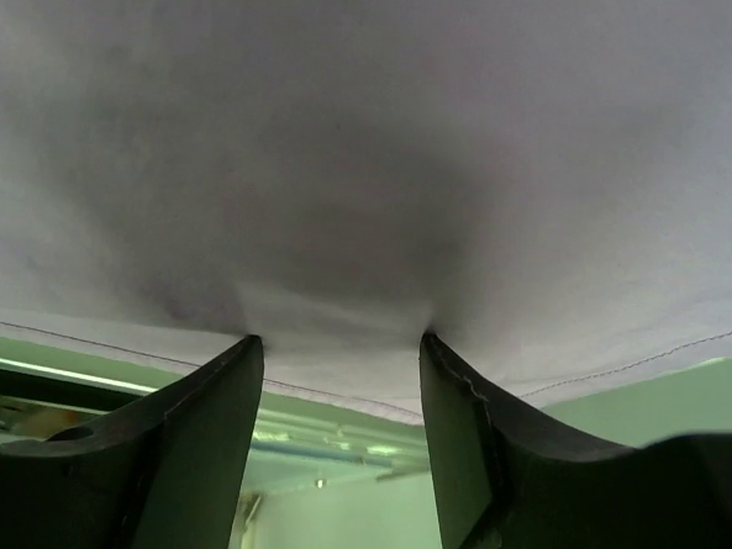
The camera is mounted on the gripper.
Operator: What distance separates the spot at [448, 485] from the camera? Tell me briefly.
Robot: 10.1 cm.
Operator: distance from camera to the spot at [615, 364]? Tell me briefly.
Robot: Maybe 17.2 cm.
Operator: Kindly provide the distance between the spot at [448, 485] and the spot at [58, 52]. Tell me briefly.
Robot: The distance is about 10.3 cm.
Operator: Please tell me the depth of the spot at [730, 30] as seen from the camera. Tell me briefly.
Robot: It's about 7.1 cm away.
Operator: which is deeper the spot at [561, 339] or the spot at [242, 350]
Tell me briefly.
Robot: It would be the spot at [561, 339].
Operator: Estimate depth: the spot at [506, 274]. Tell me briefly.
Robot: 11.9 cm.
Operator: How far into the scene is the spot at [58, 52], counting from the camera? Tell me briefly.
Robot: Looks like 6.8 cm.
